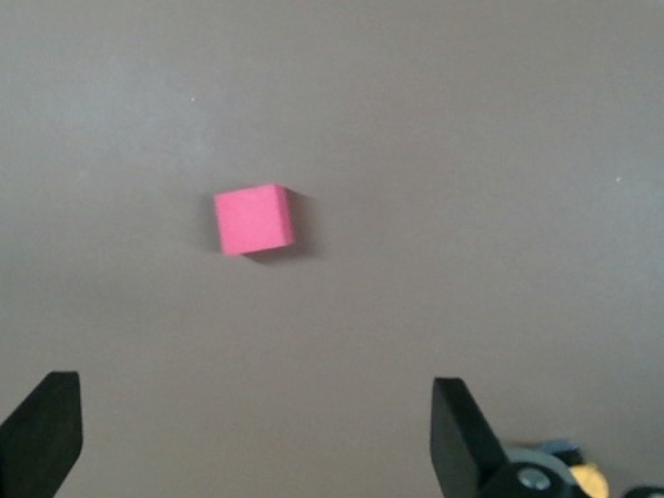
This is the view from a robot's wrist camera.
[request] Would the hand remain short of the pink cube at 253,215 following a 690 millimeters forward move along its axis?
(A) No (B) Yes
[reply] (A)
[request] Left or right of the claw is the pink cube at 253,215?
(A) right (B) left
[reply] (B)
